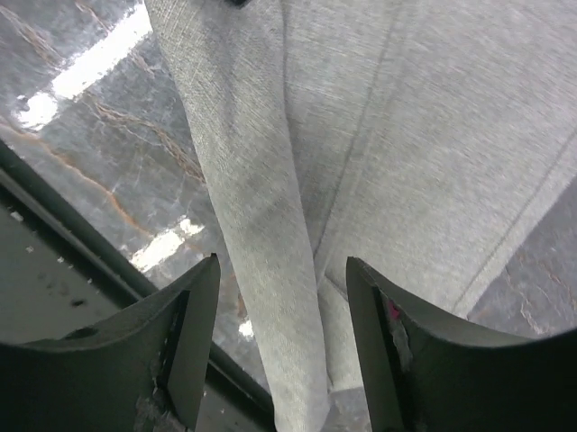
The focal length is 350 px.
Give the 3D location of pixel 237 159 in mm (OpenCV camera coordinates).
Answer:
(-23, -26, 162)

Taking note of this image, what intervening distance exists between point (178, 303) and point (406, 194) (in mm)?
147

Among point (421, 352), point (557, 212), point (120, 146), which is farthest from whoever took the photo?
point (557, 212)

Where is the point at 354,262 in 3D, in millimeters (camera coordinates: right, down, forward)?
(26, 18, 137)

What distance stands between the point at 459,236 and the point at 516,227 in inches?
1.51

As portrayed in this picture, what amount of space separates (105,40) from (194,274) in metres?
0.114

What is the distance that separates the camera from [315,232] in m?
0.201

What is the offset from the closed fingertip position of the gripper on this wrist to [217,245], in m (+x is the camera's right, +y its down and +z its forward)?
(-0.036, -0.005, 0.047)

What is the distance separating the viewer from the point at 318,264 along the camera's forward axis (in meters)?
0.209

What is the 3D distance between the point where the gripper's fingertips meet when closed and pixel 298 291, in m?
0.044

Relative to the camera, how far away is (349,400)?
9.89 inches

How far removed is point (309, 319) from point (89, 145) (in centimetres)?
14.3

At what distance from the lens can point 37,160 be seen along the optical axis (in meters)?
0.168

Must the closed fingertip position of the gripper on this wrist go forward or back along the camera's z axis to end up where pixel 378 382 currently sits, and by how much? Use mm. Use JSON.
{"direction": "back", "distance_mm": 49}

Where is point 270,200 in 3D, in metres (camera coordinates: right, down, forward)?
(-0.008, -0.008, 0.172)

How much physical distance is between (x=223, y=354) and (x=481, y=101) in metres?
0.212

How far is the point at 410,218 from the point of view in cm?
20.6

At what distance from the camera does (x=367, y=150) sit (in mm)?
188

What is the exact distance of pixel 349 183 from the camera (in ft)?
0.634

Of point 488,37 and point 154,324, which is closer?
point 154,324

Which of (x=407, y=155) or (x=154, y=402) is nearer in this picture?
(x=154, y=402)

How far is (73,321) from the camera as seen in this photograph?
0.651 ft

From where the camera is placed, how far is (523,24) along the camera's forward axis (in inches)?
6.95

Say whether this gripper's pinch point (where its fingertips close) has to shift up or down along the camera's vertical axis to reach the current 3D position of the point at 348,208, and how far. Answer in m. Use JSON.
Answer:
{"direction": "up", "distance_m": 0.026}

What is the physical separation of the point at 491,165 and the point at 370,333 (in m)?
0.147

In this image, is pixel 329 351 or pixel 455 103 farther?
pixel 329 351

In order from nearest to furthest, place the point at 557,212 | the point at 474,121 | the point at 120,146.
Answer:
the point at 120,146, the point at 474,121, the point at 557,212
